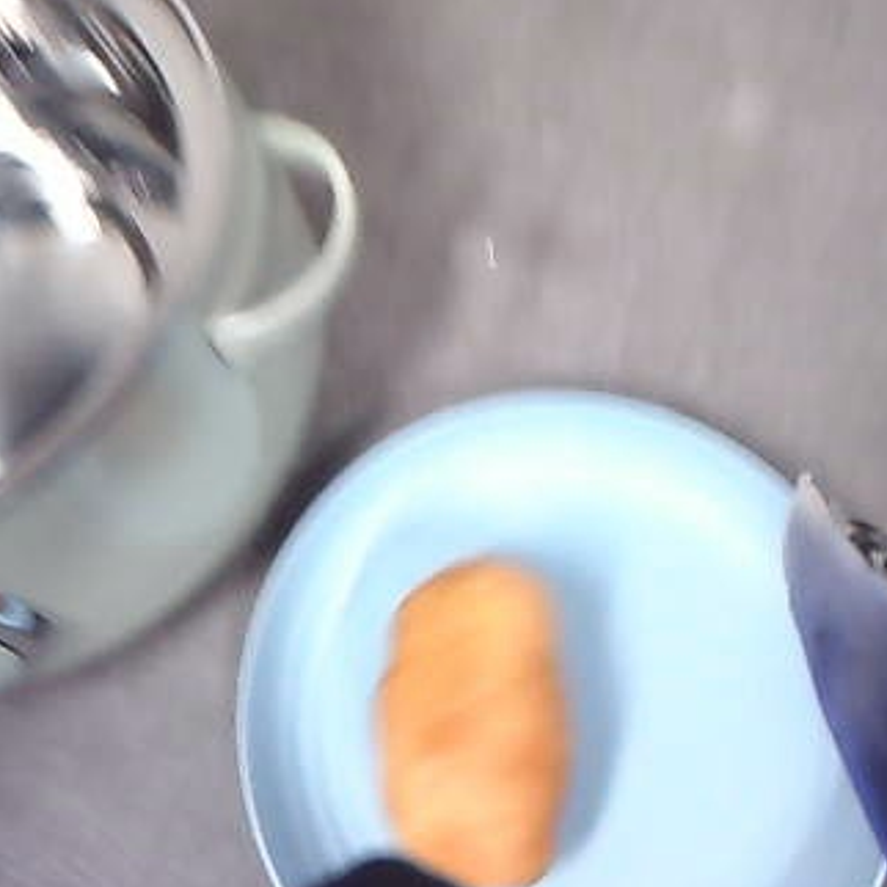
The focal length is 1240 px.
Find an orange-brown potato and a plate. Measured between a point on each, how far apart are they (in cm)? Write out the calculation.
Orange-brown potato: pixel (475, 723), depth ~ 35.1 cm
Plate: pixel (714, 838), depth ~ 37.2 cm
Gap in the image plane ~ 8.4 cm
Depth gap = 37.2 - 35.1 = 2.1 cm
Total distance = sqrt(gap in the image plane**2 + depth gap**2) = sqrt(8.4**2 + 2.1**2) = 8.7 cm
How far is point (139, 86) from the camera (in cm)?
42.2
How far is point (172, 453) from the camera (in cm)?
36.8
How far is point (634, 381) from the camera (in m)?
0.447
